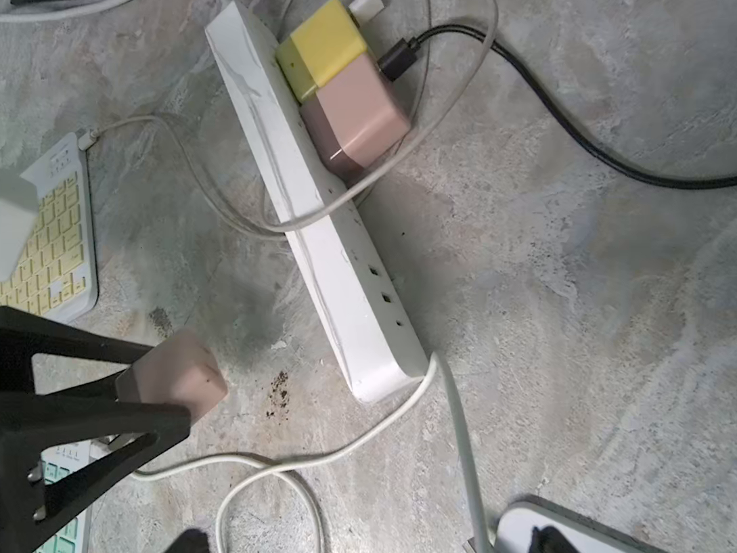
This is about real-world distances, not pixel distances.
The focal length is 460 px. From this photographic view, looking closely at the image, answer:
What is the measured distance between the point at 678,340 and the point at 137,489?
32.3 cm

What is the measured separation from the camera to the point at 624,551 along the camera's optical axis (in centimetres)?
17.4

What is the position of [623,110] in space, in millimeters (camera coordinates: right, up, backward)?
(108, 65, -198)

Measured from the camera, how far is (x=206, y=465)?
0.277 meters

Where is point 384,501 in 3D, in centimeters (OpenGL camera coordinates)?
(0.8, -10.5, -22.3)

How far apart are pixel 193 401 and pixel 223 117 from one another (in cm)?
18.1

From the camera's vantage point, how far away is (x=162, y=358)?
0.228 metres

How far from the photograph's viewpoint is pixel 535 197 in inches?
8.26

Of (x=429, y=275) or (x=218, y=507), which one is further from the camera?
(x=218, y=507)

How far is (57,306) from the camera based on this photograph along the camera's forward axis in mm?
370

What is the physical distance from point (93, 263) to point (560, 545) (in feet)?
1.233

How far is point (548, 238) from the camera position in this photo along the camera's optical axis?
0.205m

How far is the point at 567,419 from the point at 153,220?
29.4cm

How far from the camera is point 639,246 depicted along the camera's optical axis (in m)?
0.189

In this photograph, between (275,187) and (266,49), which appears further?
(266,49)

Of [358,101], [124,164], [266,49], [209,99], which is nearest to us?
[358,101]

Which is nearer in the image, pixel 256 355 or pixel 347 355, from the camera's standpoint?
pixel 347 355

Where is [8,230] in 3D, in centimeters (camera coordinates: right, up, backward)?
(-12.5, 1.5, -15.6)

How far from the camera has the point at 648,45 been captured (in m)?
0.197

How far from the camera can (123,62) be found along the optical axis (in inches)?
14.80

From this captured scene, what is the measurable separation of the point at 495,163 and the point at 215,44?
168mm

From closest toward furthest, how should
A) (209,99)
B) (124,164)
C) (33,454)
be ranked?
(33,454)
(209,99)
(124,164)

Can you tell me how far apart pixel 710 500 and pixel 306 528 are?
182 mm
